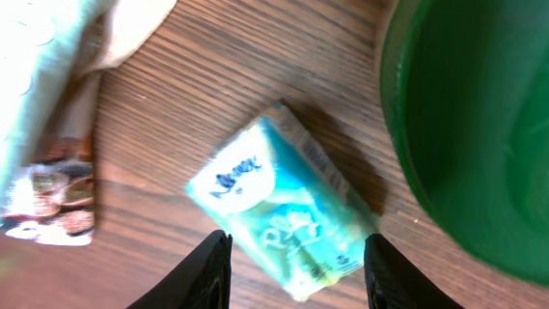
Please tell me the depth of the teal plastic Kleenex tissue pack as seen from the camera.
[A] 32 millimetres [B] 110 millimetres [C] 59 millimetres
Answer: B
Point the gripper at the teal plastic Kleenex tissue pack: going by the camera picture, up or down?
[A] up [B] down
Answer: A
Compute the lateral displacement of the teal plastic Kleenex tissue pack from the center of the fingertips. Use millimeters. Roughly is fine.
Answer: left 12 millimetres
